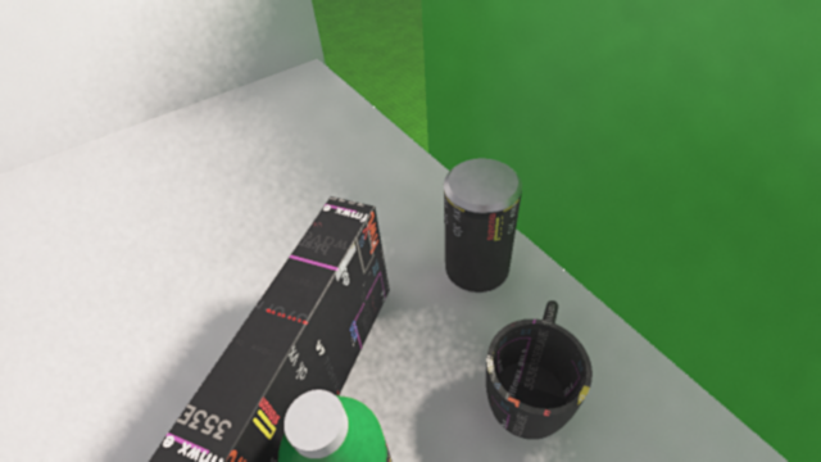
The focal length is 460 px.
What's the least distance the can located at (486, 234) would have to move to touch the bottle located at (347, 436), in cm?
16.7

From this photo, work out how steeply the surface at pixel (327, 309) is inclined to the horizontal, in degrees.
90

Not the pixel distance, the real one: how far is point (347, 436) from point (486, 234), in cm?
20.3

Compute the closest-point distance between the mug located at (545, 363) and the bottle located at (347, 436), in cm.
8.4

